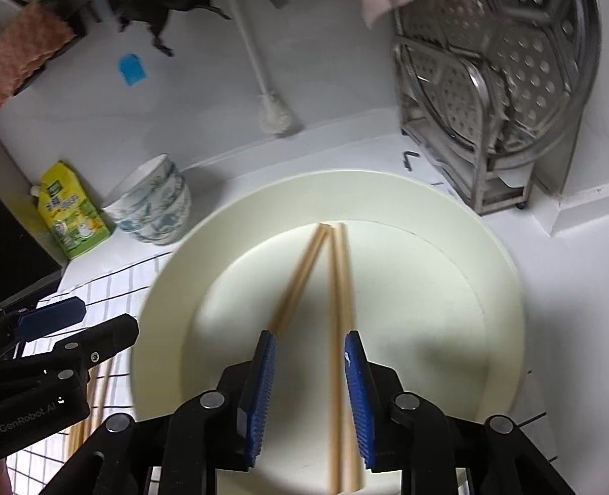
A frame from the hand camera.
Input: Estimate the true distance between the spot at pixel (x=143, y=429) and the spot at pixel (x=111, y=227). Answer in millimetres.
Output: It comes to 547 mm.
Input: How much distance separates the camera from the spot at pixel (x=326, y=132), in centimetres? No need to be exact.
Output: Roughly 45 cm.
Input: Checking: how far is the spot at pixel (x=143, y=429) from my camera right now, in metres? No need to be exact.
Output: It's 0.06 m away.
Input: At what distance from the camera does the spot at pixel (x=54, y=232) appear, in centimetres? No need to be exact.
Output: It's 47 cm away.
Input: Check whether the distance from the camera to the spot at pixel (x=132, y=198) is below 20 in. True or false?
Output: true
